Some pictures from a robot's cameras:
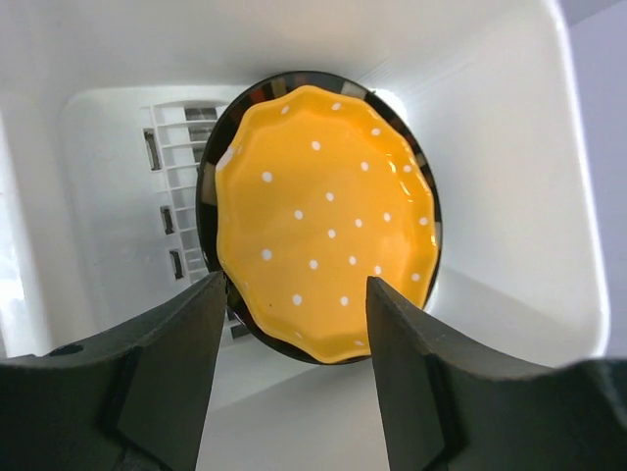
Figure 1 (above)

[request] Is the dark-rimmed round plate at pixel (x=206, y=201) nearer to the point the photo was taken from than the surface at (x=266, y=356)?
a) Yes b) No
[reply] a
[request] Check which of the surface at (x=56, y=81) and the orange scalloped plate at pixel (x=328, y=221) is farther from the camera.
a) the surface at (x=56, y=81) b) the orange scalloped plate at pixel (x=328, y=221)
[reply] b
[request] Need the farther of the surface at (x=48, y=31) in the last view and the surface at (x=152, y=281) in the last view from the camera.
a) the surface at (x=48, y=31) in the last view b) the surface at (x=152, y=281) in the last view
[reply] b
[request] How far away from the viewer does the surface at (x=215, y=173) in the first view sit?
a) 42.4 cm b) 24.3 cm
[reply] b
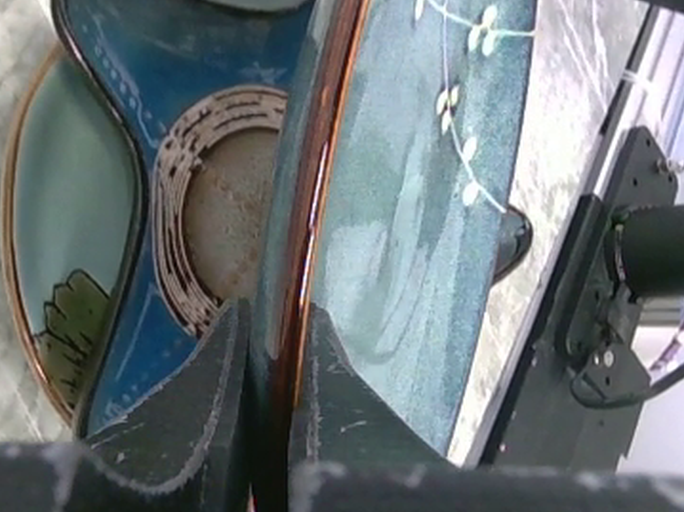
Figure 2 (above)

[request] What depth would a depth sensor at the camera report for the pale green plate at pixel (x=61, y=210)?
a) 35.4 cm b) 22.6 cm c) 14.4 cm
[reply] b
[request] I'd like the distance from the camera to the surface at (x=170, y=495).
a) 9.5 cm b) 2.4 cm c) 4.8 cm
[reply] c
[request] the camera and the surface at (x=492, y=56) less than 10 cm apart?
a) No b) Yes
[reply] a
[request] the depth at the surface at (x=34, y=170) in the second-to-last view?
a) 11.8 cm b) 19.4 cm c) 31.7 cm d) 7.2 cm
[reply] b
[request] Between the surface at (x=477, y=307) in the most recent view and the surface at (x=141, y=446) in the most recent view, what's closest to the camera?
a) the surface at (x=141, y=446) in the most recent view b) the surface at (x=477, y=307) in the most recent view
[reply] a
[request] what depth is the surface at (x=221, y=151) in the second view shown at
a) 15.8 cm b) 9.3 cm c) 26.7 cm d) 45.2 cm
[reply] c
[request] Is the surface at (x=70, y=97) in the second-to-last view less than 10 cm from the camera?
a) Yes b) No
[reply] b
